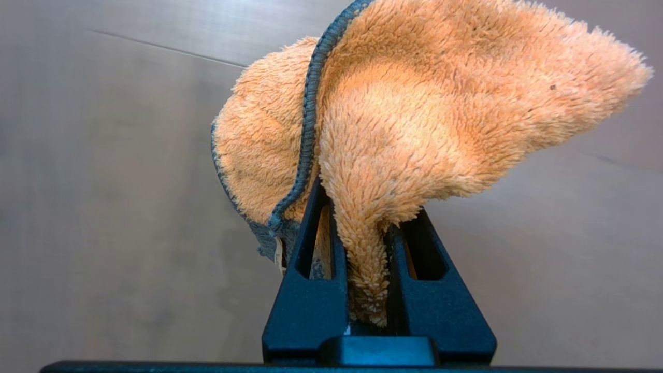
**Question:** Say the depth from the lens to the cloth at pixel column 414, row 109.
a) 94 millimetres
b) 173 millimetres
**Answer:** a

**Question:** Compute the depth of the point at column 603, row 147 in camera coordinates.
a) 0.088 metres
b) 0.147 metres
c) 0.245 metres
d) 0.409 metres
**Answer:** c

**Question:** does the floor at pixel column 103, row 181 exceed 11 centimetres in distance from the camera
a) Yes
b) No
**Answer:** a

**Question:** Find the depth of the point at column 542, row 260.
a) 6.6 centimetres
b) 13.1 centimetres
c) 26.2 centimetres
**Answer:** c

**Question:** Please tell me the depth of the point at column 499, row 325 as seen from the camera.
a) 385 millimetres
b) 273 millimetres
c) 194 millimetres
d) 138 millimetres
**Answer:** b

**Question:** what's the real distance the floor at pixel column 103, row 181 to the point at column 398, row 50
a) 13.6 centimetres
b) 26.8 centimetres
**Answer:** b

